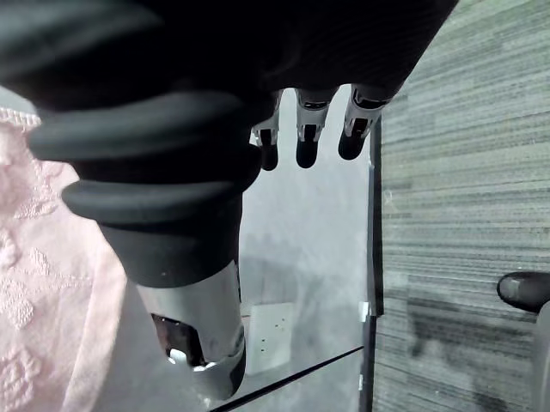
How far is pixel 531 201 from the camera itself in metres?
0.513

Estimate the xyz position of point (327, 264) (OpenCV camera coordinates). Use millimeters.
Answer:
(119, 100, 526)

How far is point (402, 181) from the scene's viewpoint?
69.7 centimetres

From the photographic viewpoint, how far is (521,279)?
0.491 meters

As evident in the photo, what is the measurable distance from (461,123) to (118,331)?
2.585 feet

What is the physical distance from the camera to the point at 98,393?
207 mm

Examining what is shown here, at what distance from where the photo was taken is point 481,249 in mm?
555

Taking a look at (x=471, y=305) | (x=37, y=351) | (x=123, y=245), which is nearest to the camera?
(x=123, y=245)

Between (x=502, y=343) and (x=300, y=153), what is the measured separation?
62.2 cm

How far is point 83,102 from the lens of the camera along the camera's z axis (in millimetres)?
41

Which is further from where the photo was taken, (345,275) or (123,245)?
(345,275)

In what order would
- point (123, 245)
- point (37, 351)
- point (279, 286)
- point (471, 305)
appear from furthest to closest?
point (471, 305) > point (279, 286) > point (37, 351) > point (123, 245)

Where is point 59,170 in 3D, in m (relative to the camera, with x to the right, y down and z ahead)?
(-0.163, -0.035, 0.201)

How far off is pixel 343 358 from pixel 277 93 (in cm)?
60.7

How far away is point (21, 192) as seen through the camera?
0.184 meters

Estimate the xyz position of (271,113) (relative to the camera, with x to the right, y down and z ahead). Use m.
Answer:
(0.001, -0.024, 0.061)

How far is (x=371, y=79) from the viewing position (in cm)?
7.3

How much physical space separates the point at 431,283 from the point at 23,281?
0.707 metres

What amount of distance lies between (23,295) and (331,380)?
0.513 metres

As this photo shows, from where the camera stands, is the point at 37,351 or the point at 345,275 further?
the point at 345,275

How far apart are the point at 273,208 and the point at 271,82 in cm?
35.7

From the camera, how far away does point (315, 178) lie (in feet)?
1.685

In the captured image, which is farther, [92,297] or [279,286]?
[279,286]
